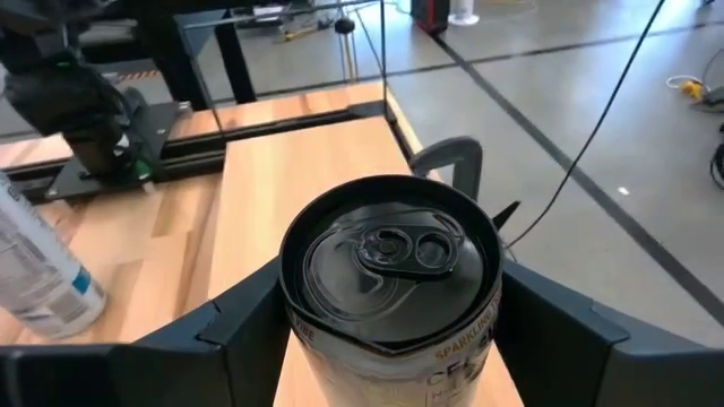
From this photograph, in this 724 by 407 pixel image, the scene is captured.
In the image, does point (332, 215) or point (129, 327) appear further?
point (129, 327)

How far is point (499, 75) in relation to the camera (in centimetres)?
249.0

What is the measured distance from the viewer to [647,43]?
8.669 feet

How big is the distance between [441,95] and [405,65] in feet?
1.794

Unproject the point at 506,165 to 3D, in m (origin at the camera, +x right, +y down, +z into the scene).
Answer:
(0.714, -0.192, 1.776)

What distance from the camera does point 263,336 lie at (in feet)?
0.251

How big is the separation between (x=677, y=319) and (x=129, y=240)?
1.484m

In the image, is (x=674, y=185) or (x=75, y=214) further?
(x=674, y=185)

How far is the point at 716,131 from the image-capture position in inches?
71.49

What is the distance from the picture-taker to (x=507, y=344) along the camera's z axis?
0.293 feet

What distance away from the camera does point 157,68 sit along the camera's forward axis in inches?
32.67

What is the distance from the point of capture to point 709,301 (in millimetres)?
1171

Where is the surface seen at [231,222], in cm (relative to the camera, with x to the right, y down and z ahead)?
(-12.1, 1.6, 34.6)

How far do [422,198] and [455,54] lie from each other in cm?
300.7

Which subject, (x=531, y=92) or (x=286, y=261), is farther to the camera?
(x=531, y=92)

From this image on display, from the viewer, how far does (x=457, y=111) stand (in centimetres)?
219.1

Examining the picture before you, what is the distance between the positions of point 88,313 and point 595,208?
1.713 meters

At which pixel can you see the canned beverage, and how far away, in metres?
(389, 266), 0.087 metres
